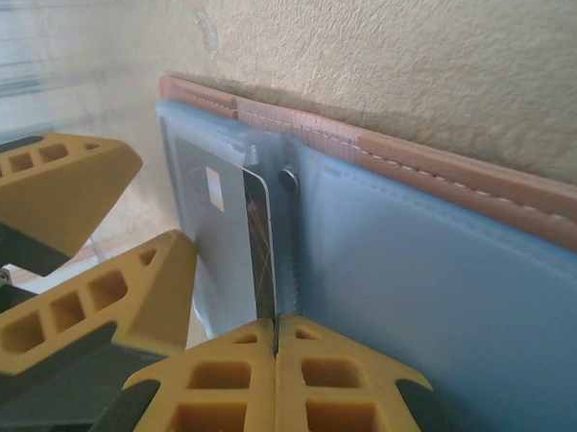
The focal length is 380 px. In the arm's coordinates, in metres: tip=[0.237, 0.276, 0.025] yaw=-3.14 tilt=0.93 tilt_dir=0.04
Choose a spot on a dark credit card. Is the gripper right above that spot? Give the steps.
Dark credit card: at (260, 250)
Spot straight below the gripper: (311, 316)
Gap right in the picture ≈ -0.015 m
Gap up in the picture ≈ 0.015 m
Picture right, in the arm's axes = (cos(yaw), sin(yaw)) = (cos(-3.14), sin(-3.14)) = (-1.000, -0.002)
Picture up, in the arm's axes = (-sin(yaw), cos(yaw)) = (0.002, -1.000)
Move = gap right × picture right + gap up × picture up = -0.015 × (-1.000, -0.002) + 0.015 × (0.002, -1.000) = (0.015, -0.015) m
Goal = tip + move = (0.237, 0.276) + (0.015, -0.015) = (0.252, 0.261) m
Length of the move = √(0.015² + (-0.015)²) = 0.021 m
Lined up (within 0.02 m)? 0.021 ≥ 0.02, so no
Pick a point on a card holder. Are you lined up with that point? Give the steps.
Card holder: at (432, 168)
Spot straight below the gripper: (311, 316)
Gap right in the picture ≈ 0.022 m
Gap up in the picture ≈ 0.049 m
Picture right, in the arm's axes = (cos(yaw), sin(yaw)) = (cos(-3.14), sin(-3.14)) = (-1.000, -0.002)
Picture up, in the arm's axes = (-sin(yaw), cos(yaw)) = (0.002, -1.000)
Move = gap right × picture right + gap up × picture up = 0.022 × (-1.000, -0.002) + 0.049 × (0.002, -1.000) = (-0.022, -0.049) m
Goal = tip + move = (0.237, 0.276) + (-0.022, -0.049) = (0.215, 0.227) m
Length of the move = √((-0.022)² + (-0.049)²) = 0.054 m
Lined up (within 0.02 m)? 0.054 ≥ 0.02, so no
